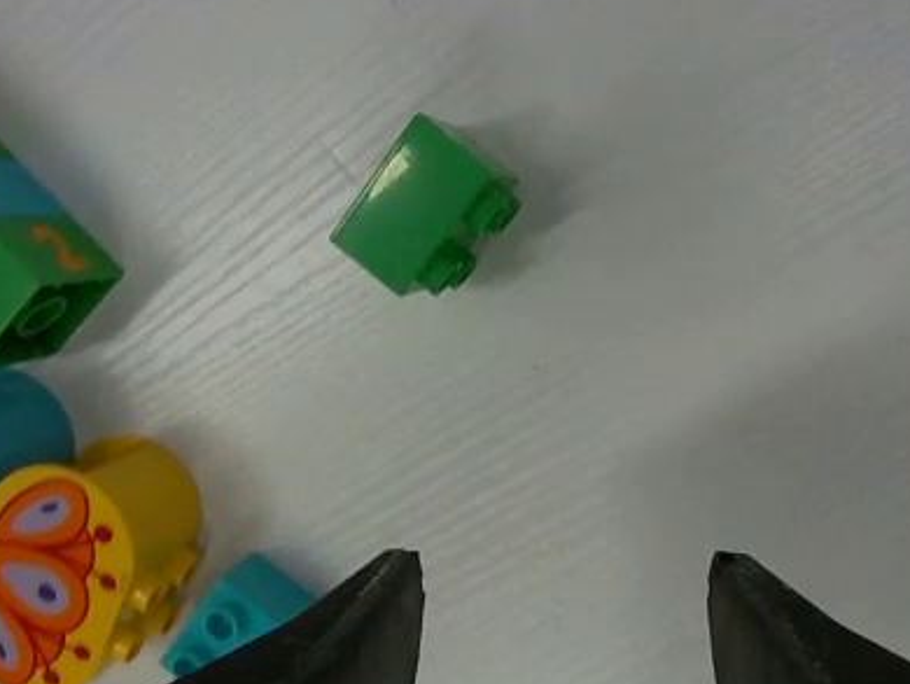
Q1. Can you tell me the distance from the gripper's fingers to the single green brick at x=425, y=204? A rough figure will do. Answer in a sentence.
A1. The Euclidean distance from the gripper fingertips to the single green brick at x=425, y=204 is 0.08 m.

